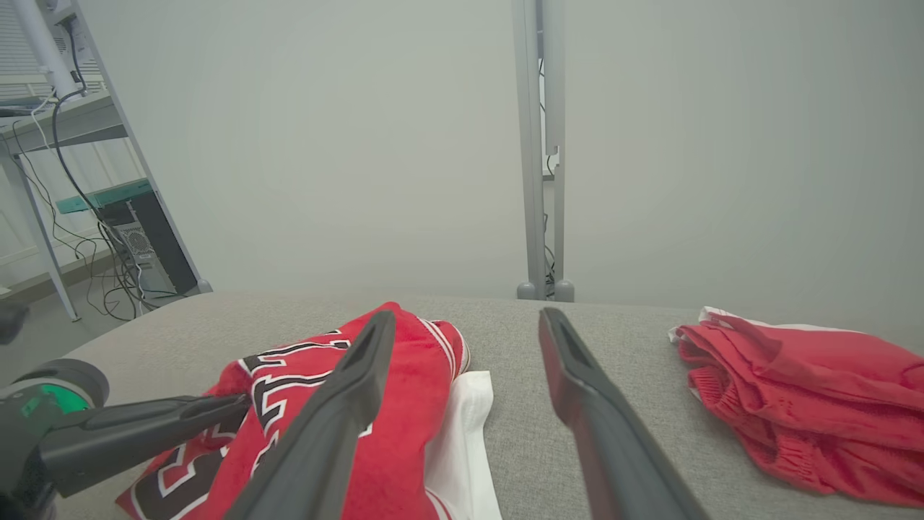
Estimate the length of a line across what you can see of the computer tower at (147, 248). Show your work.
Actual size: about 35.5 cm
Edges: (124, 200), (168, 293)
Size in the image = sqrt((168 - 124)^2 + (293 - 200)^2) = 103 px
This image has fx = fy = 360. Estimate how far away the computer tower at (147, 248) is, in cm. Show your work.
Distance = focal length * actual size / size in the image = 360 * 35.5 / 103 = 124.1 cm
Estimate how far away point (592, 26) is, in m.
0.544
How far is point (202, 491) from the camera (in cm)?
16.4
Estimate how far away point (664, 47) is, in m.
0.524
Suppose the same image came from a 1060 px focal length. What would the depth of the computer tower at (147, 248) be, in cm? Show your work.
Distance = focal length * actual size / size in the image = 1060 * 35.5 / 103 = 365.3 cm
